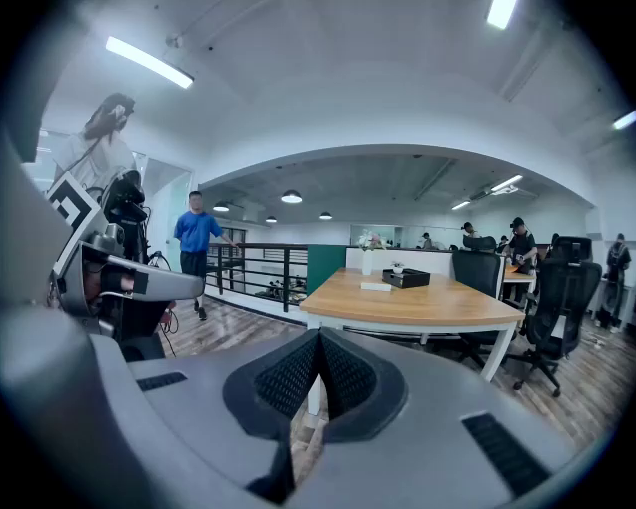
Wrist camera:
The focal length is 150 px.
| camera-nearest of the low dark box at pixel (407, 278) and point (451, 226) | the low dark box at pixel (407, 278) |
